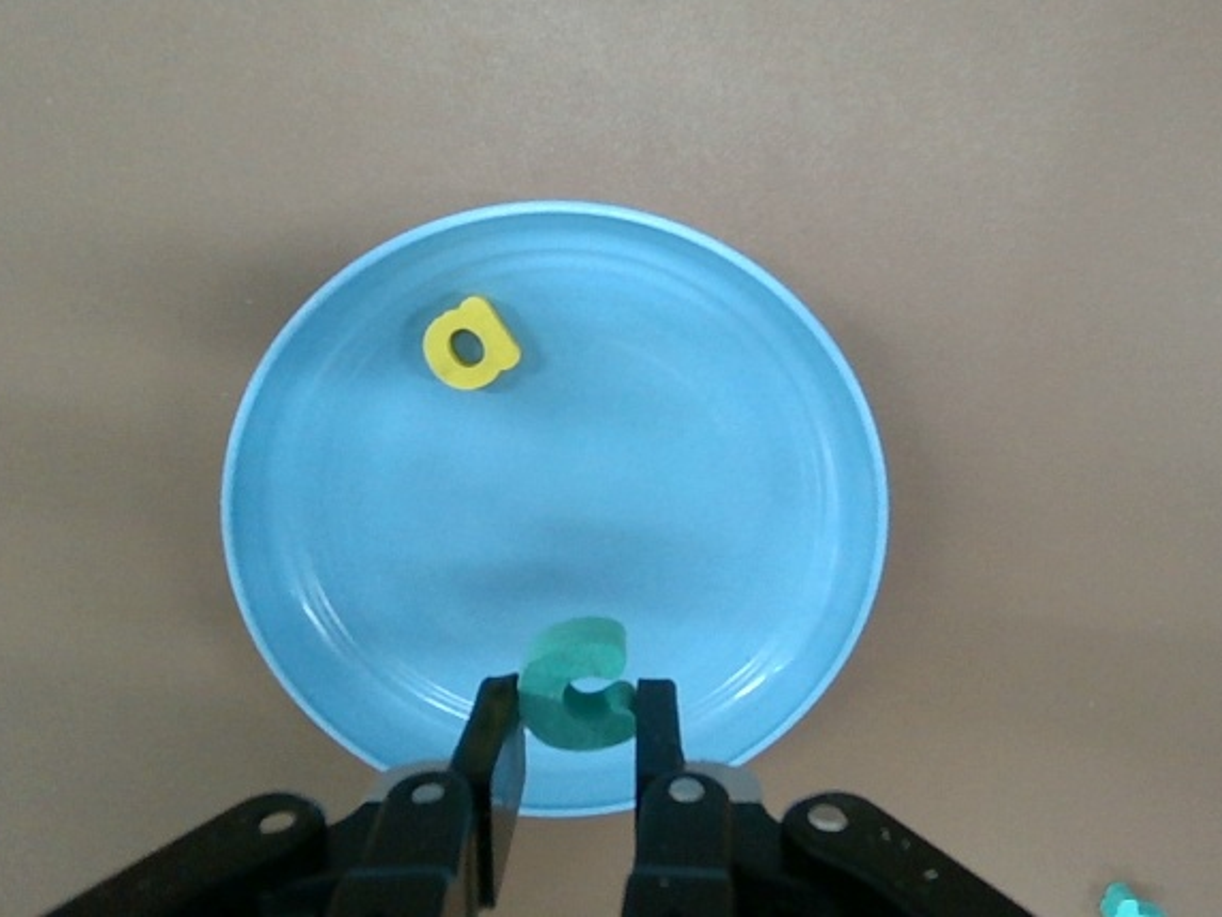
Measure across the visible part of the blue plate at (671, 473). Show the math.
Actual size ≈ 19.3 cm
Edges: (222, 488), (884, 479)
Size in pixels = √((884 - 222)² + (488 - 479)²) = 662 px
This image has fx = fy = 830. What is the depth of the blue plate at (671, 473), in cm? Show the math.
Depth = focal length · actual size / size in pixels = 830 · 19.3 / 662 = 24.2 cm
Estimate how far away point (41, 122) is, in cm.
23.2
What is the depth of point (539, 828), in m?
0.307
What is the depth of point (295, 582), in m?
0.258
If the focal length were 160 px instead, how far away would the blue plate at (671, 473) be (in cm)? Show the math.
Depth = focal length · actual size / size in pixels = 160 · 19.3 / 662 = 4.7 cm
